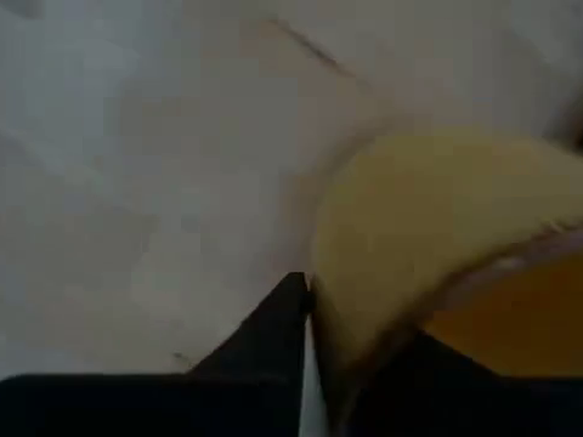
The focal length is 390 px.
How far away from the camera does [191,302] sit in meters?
0.171

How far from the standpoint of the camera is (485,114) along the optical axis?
15.2cm

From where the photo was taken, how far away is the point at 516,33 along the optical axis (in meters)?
0.141

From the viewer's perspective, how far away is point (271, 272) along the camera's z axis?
0.170m

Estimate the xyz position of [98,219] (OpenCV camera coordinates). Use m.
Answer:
(-0.074, 0.000, 0.148)

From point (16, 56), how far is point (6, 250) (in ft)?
0.242

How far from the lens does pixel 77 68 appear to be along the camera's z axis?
0.411ft

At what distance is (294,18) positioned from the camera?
129 millimetres

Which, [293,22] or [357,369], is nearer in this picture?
[357,369]

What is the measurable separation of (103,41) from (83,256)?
8.2 cm

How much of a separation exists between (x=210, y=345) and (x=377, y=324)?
0.442ft

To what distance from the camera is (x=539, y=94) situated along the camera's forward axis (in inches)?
5.98

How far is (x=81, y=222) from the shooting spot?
0.148m

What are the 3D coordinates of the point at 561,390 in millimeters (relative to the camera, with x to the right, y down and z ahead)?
(23, 15, 34)

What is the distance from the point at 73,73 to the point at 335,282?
109 mm

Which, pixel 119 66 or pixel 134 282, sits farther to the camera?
pixel 134 282

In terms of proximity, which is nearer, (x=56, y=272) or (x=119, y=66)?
(x=119, y=66)
